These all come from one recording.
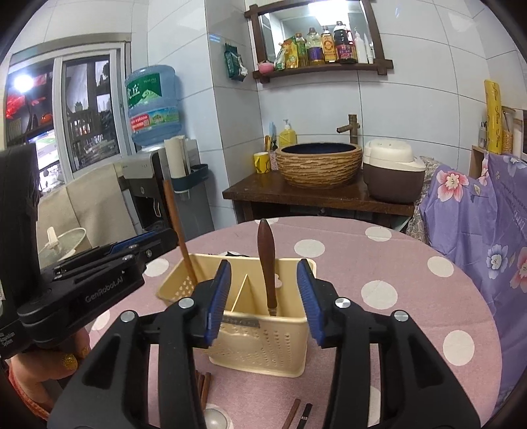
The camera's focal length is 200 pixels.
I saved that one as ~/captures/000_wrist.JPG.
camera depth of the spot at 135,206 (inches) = 36.8
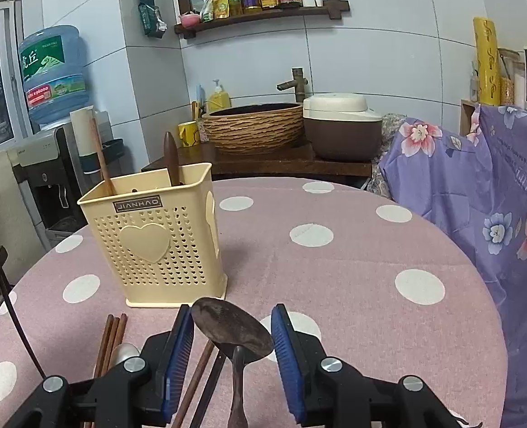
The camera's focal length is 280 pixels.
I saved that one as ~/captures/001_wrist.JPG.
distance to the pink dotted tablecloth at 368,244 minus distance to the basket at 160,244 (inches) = 5.2
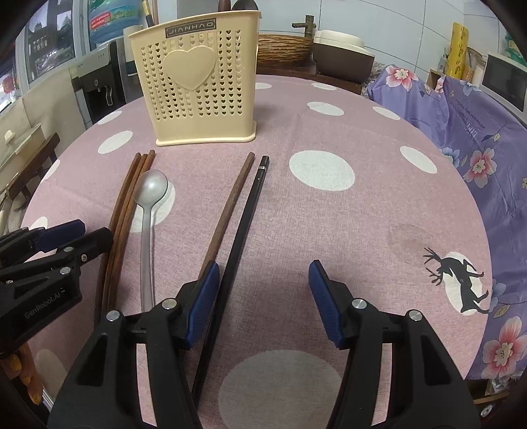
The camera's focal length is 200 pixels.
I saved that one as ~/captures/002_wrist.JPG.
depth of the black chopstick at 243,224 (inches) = 5.9
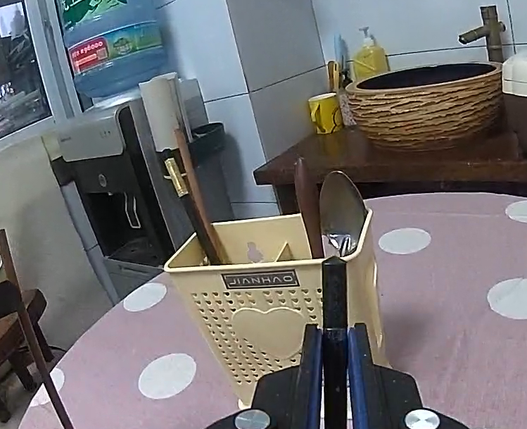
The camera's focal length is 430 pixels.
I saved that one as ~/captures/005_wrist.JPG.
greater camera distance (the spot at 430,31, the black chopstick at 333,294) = spot at 430,31
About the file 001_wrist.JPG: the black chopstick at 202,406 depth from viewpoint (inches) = 7.7
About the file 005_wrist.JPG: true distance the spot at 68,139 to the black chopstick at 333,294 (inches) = 43.9
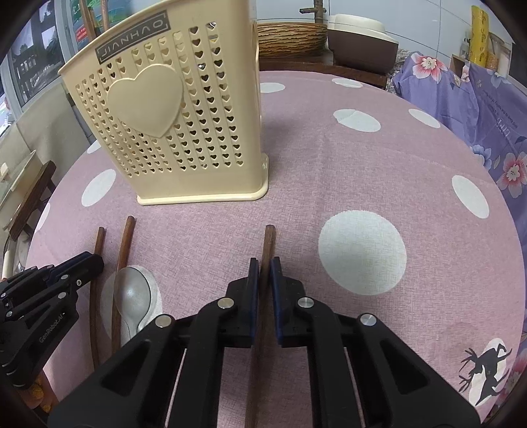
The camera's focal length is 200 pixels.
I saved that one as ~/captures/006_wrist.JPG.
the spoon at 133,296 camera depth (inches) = 4.3
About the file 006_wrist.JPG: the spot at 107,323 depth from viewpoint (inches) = 4.1
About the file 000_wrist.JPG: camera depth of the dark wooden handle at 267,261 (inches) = 7.1
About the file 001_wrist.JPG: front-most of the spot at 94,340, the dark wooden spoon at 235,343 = dark wooden spoon at 235,343
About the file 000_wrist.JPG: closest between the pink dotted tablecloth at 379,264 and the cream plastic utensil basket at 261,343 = cream plastic utensil basket
